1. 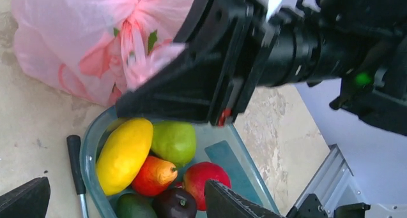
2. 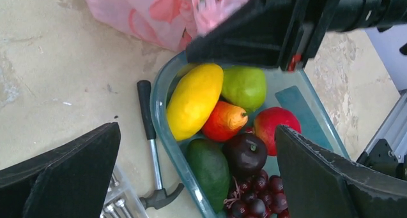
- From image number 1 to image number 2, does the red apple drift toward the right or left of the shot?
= right
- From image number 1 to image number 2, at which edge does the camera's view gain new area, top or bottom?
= bottom
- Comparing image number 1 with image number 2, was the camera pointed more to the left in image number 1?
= no
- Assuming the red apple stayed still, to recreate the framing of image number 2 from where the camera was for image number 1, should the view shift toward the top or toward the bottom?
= toward the bottom
